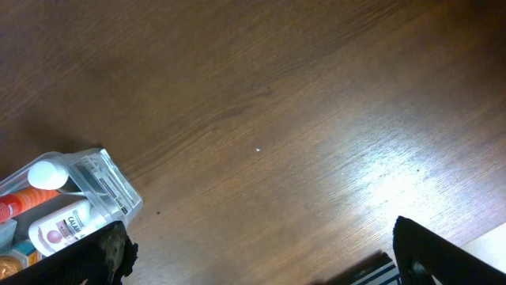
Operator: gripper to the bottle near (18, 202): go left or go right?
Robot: left
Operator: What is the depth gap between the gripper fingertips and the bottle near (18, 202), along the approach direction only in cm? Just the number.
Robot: 17.3
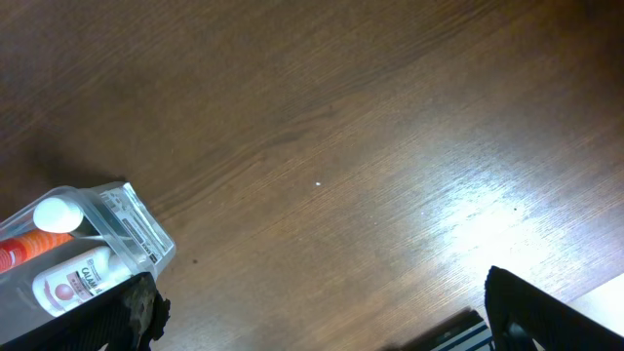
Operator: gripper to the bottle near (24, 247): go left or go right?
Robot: left
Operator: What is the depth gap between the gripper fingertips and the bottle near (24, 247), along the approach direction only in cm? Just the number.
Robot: 17.5
